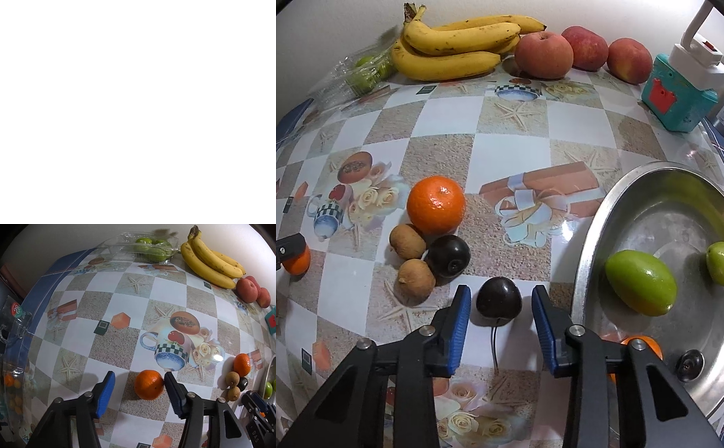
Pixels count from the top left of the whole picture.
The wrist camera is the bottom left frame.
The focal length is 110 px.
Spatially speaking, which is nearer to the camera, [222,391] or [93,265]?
[222,391]

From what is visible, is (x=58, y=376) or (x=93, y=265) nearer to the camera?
(x=58, y=376)

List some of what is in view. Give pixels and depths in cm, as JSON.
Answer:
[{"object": "small orange", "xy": [148, 384], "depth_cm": 10.8}]

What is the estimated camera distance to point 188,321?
16.6 cm

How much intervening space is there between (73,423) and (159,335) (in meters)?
0.205

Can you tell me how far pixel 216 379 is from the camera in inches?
5.14

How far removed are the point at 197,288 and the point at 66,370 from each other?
0.973 feet

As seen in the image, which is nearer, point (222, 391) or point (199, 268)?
point (222, 391)

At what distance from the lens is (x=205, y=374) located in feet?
0.444

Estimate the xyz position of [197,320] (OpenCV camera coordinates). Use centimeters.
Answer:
(10.1, -2.8, 16.6)

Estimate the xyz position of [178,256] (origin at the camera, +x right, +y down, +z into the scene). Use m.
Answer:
(0.121, -0.246, 0.250)

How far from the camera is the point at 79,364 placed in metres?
0.149

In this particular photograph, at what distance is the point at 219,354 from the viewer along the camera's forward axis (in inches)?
5.67

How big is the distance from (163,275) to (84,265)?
0.231 meters

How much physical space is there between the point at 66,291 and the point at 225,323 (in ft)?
1.165

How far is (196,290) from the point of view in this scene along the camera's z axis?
190 millimetres

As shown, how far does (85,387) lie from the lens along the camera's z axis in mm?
136

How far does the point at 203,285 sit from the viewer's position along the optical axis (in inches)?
7.75
